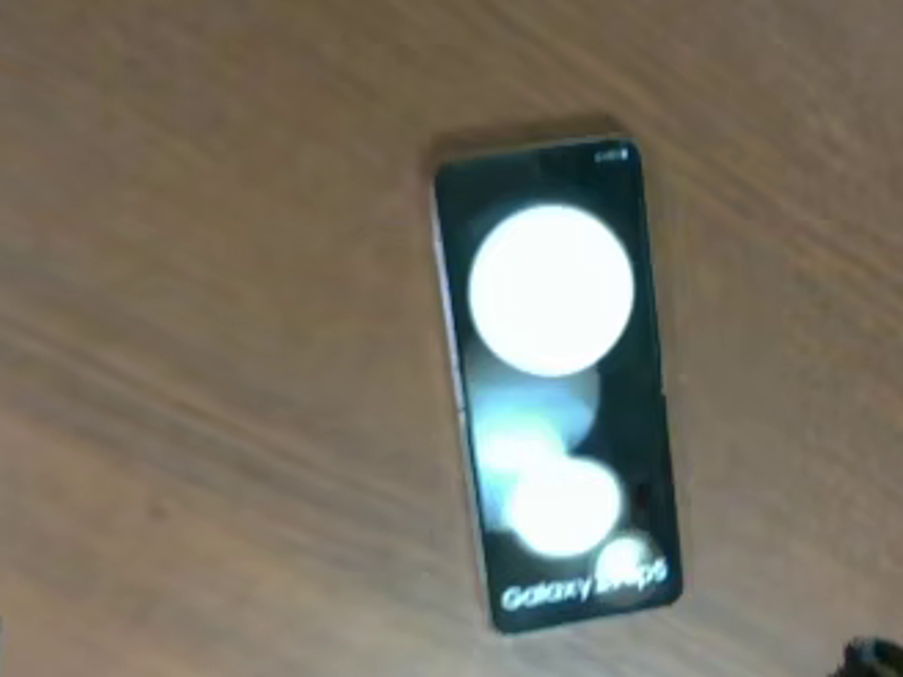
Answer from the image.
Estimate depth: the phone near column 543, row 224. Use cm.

About 29.9 centimetres from the camera.

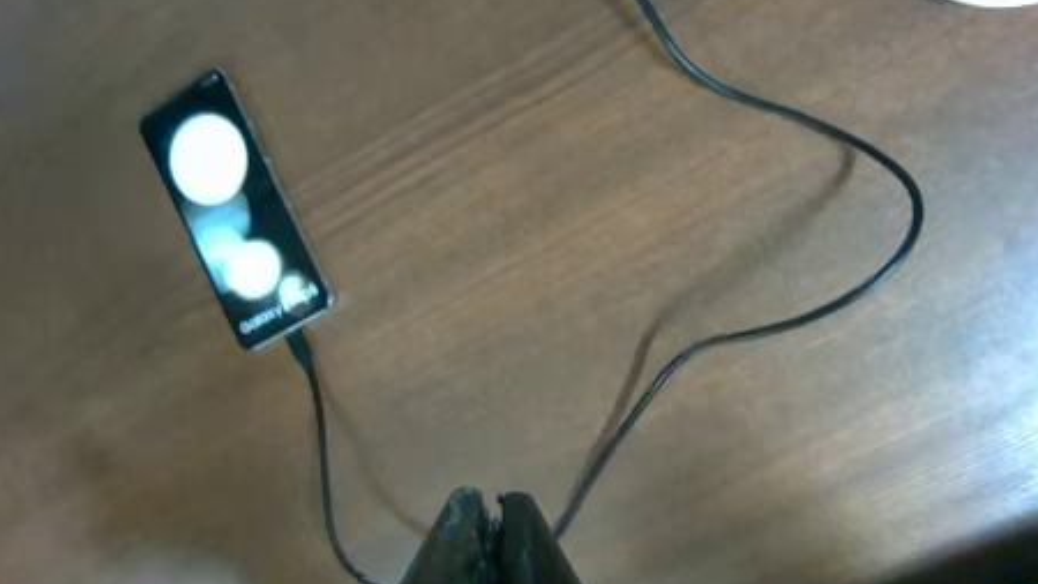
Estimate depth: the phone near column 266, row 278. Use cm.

About 46.0 centimetres from the camera.

